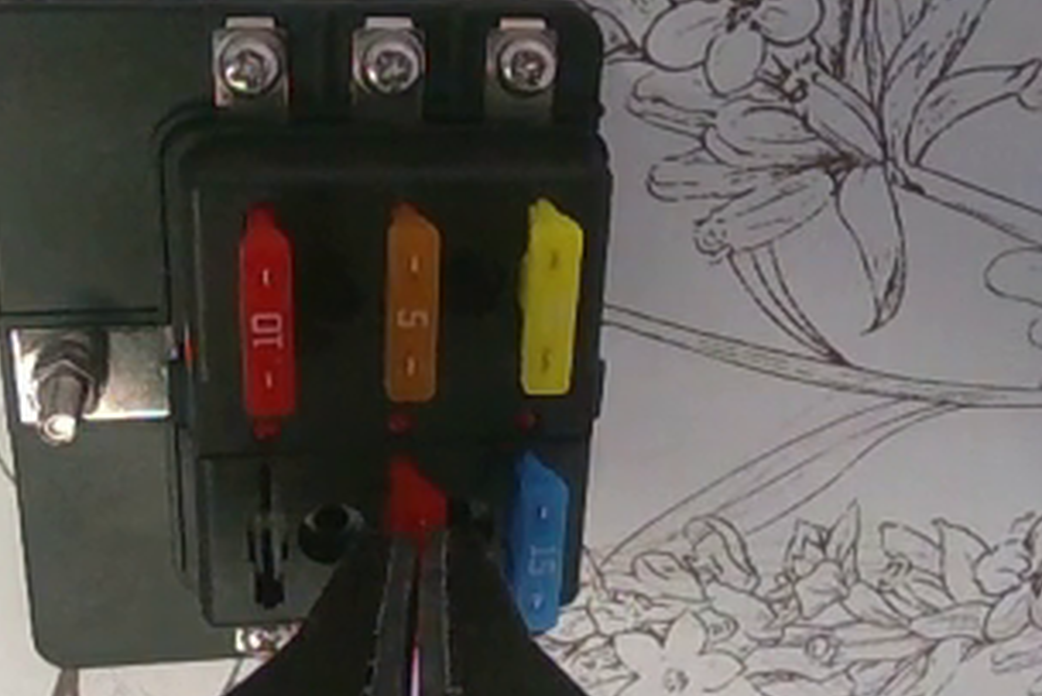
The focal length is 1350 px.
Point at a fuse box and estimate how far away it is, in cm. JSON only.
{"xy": [97, 433], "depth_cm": 16.5}
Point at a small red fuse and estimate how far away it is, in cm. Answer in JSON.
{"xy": [416, 492], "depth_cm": 15.2}
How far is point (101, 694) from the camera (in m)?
0.19
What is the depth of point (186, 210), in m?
0.14
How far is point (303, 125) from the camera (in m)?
0.15
